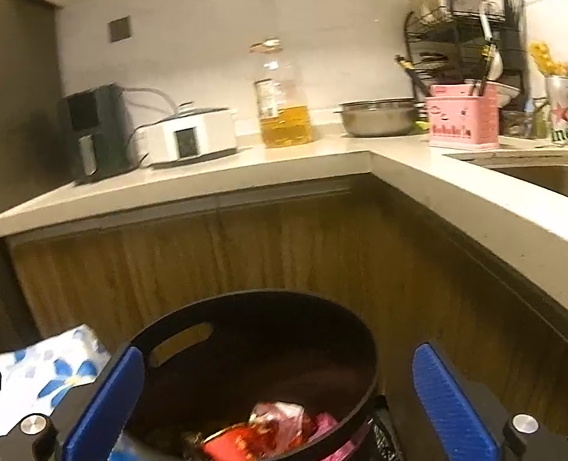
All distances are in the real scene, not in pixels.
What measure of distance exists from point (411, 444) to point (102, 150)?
1175 millimetres

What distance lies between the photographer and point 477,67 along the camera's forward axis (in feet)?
2.912

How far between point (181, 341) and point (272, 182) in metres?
0.458

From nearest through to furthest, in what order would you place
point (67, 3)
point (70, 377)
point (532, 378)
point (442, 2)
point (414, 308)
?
1. point (532, 378)
2. point (70, 377)
3. point (414, 308)
4. point (442, 2)
5. point (67, 3)

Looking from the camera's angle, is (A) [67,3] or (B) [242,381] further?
(A) [67,3]

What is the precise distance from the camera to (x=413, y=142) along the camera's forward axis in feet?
2.843

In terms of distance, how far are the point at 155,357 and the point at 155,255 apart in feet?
1.672

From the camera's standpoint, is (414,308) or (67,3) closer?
(414,308)

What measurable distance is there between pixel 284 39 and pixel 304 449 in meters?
1.291

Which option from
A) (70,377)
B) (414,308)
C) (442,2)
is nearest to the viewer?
(70,377)

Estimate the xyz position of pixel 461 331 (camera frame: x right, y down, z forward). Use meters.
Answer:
(0.241, 0.134, 0.447)

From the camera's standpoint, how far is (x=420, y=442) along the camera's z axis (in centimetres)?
64.2

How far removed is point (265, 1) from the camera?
114.8 centimetres

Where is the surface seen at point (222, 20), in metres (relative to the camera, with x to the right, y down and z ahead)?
(-0.213, -0.756, 1.162)

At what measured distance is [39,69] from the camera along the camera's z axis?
1.008 m

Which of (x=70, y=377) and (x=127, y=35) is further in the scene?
(x=127, y=35)

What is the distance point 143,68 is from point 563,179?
4.356 feet

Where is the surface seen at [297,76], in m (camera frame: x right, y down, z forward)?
(0.043, -0.466, 1.050)

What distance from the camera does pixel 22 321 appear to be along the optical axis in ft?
2.728

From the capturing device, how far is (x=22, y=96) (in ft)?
3.028

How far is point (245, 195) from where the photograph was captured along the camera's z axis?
79.3 centimetres

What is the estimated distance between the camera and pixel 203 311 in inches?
14.81

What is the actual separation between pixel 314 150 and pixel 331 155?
0.100m
